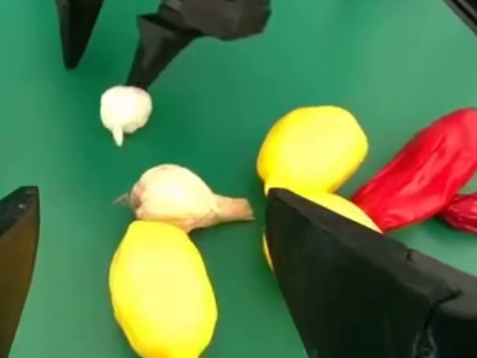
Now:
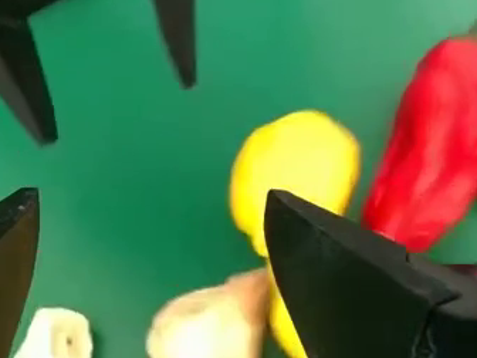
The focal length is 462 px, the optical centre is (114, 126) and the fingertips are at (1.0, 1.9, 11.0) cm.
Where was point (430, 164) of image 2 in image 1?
[416, 182]
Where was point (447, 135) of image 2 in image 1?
[438, 169]
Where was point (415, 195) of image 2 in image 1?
[396, 195]
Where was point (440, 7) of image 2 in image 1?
[476, 88]
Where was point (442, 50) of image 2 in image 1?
[463, 114]
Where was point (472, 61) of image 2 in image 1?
out of view
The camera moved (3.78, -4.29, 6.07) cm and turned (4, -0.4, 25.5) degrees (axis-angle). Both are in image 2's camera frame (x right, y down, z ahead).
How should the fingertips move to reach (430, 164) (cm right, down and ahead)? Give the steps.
Same point in image 1: (416, 182)
Lens distortion: small
Without the rotation = (416, 182) rotated by (-4, 0.4, -25.5) degrees = (422, 77)
Disparity in y = 77 - 164 = -87 px
Pixels from centre = 77 - 126 = -49 px
Depth = (focal length * move down - pixels from centre * move ahead) / disparity = (462 * (-4.29) - (-49) * 6.07) / (-87) = (-1981.98 - (-297.43)) / (-87) = -1684.55 / (-87) = 19.4 cm
Right of the camera: about 13.5 cm
Down from the camera: about 1.6 cm
From the fingertips = (right, down, depth) - fingertips = (13.5, 1.6, 19.4) - (1.0, 1.9, 11.0) = (12.5, -0.3, 8.4) cm
Would closing now pinch that exact spot? no
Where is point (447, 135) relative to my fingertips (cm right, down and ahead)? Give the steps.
Same point in image 1: (438, 169)
Lens distortion: small
Without the rotation = (438, 169) rotated by (-4, 0.4, -25.5) degrees = (436, 56)
Disparity in y = 56 - 135 = -79 px
Pixels from centre = 56 - 126 = -70 px
Depth = (focal length * move down - pixels from centre * move ahead) / disparity = (462 * (-4.29) - (-70) * 6.07) / (-79) = (-1981.98 - (-424.9)) / (-79) = -1557.08 / (-79) = 19.7 cm
Right of the camera: about 14.4 cm
Down from the camera: about 0.4 cm
From the fingertips = (right, down, depth) - fingertips = (14.4, 0.4, 19.7) - (1.0, 1.9, 11.0) = (13.4, -1.5, 8.7) cm
Would closing now pinch that exact spot? no
